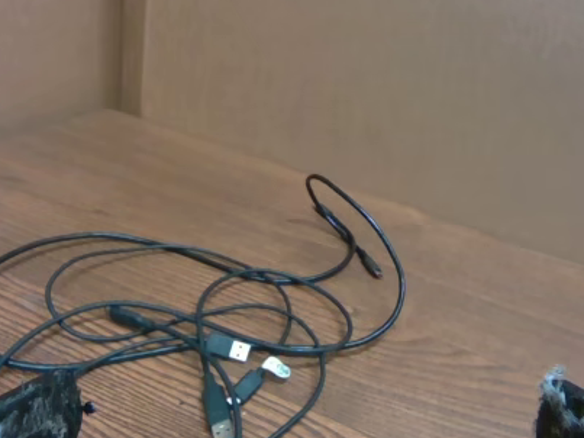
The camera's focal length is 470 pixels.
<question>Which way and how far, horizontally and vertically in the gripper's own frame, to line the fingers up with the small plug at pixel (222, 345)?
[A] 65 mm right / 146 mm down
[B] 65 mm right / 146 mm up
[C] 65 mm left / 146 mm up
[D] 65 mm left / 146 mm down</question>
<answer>D</answer>
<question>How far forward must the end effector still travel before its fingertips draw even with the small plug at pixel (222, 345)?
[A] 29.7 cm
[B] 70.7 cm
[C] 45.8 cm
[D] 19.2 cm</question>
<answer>D</answer>
